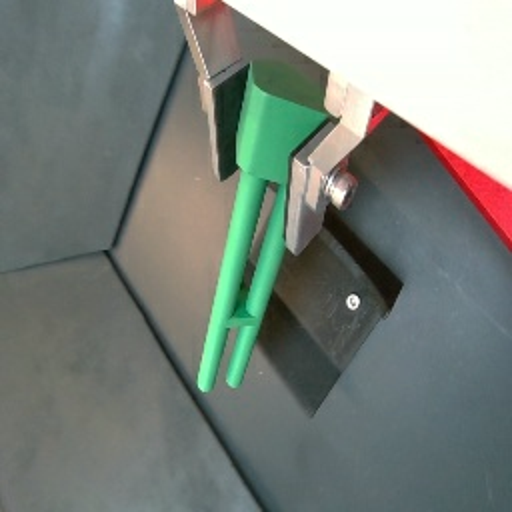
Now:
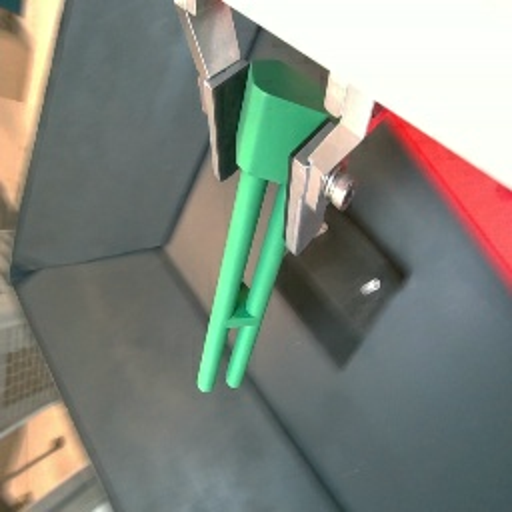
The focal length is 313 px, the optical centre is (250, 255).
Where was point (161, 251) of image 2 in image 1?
[107, 256]
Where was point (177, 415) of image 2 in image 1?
[113, 462]
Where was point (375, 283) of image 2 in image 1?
[357, 301]
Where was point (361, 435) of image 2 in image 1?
[339, 497]
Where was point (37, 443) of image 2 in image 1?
hidden
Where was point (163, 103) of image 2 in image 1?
[95, 73]
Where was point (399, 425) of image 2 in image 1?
[388, 489]
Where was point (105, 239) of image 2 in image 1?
[38, 242]
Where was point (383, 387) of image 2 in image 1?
[367, 438]
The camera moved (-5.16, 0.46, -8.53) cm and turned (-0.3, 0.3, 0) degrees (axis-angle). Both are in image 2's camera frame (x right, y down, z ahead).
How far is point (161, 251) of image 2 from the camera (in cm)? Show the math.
Same point in image 1: (107, 256)
Lens distortion: small
Without the rotation = (107, 256) rotated by (0.3, -0.3, 0) degrees = (105, 254)
Disparity in x = 105 - 161 = -56 px
Pixels from centre = 105 - 250 = -145 px
Depth = (focal length × move right - pixels from centre × move ahead) / disparity = (313 × (-5.16) - (-145) × (-8.53)) / (-56) = (-1615.08 - 1236.85) / (-56) = -2851.93 / (-56) = 50.9 cm
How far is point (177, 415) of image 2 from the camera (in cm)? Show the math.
Same point in image 1: (113, 462)
Lens distortion: small, but non-square pixels can throw off triangulation
Depth by eye ≈ 42.2 cm
